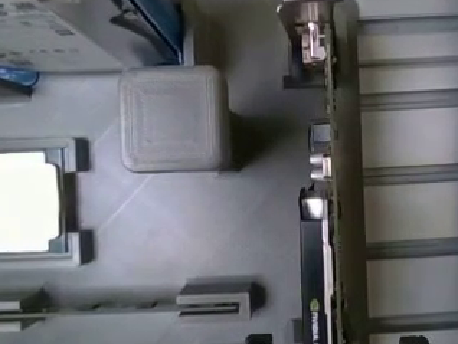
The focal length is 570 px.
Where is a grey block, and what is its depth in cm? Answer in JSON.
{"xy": [173, 107], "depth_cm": 15.4}
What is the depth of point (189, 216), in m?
0.293
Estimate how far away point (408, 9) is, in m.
0.299
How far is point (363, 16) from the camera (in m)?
0.299
